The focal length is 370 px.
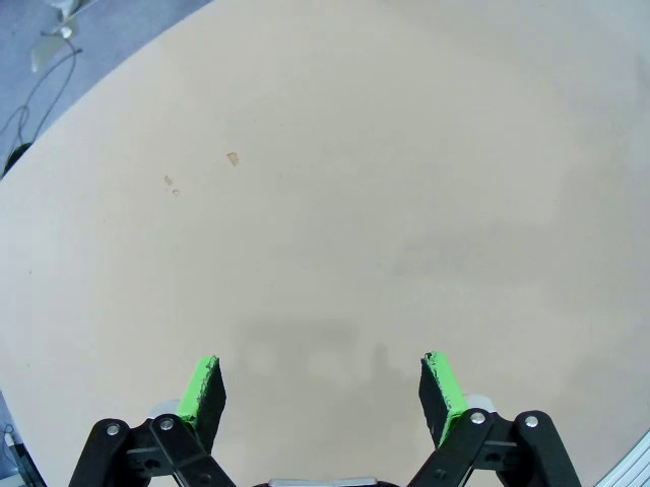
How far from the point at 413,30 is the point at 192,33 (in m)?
0.218

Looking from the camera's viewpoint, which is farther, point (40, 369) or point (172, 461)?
point (40, 369)

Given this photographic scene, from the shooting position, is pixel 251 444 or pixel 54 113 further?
pixel 54 113

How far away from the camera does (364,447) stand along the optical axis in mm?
247

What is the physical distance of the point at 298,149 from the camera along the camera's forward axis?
0.279 metres

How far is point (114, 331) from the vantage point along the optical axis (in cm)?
27.2

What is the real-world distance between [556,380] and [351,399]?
0.529 feet

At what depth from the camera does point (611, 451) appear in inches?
8.86

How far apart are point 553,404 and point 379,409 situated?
0.140 m

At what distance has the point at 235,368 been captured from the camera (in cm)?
26.2

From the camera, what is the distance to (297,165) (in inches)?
10.91

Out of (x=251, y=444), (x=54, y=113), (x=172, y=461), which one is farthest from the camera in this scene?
(x=54, y=113)

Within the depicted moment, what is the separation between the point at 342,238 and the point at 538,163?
0.564ft

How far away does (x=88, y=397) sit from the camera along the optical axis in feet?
0.872

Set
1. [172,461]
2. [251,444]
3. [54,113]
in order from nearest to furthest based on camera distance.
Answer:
[172,461] < [251,444] < [54,113]

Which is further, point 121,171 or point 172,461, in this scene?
point 121,171

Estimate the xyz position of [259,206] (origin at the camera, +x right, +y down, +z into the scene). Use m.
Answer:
(-0.056, -0.043, 0.276)

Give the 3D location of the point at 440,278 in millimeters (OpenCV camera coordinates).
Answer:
(78, 11, 258)

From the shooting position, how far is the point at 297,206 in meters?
0.273

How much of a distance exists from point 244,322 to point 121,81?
282mm

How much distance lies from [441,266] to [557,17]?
0.301 m

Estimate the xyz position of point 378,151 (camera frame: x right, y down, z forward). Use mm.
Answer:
(35, -86, 273)

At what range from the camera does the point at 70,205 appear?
11.52 inches
